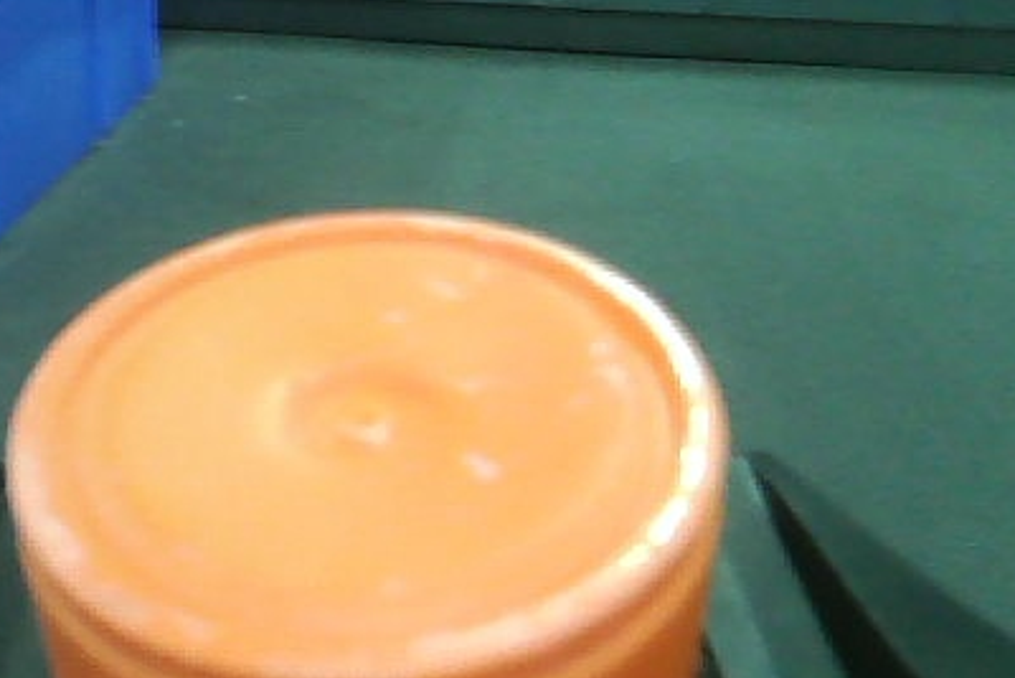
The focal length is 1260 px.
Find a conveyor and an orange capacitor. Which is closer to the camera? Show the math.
Conveyor: at (696, 270), depth ≈ 75.9 cm
Orange capacitor: at (366, 498), depth ≈ 8.2 cm
Depths: 8.2 < 75.9
Closer: orange capacitor
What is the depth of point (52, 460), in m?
0.087
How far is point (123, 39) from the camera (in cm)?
96.1
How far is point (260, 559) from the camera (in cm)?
7.9
